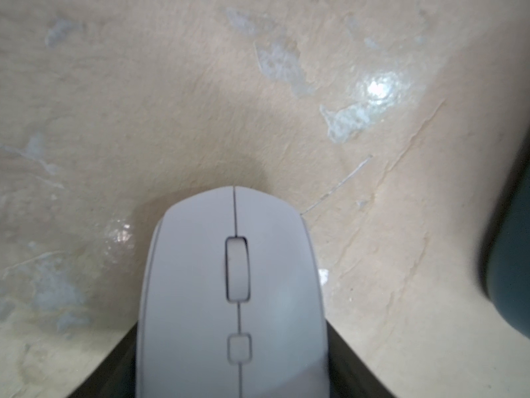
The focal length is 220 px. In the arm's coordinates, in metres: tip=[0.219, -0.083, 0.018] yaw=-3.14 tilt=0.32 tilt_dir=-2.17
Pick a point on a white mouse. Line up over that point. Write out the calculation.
White mouse: pixel (232, 329)
Going straight down, the gripper lands at: (232, 308)
Offset right in the picture ≈ -0.006 m
Offset up in the picture ≈ 0.022 m (measured in the arm's xy plane; from this camera angle, the point appears below the landing spot)
Picture right, in the arm's axes = (cos(yaw), sin(yaw)) = (cos(-3.14), sin(-3.14)) = (-1.000, -0.002)
Picture up, in the arm's axes = (-sin(yaw), cos(yaw)) = (0.002, -1.000)
Move = offset right × picture right + offset up × picture up = -0.006 × (-1.000, -0.002) + 0.022 × (0.002, -1.000) = (0.006, -0.022) m
Target = tip + move = (0.219, -0.083) + (0.006, -0.022) = (0.225, -0.105) m
Distance to move = √(0.006² + (-0.022)²) = 0.023 m
Lined up before moving (within 0.02 m)? 0.023 ≥ 0.02, so no
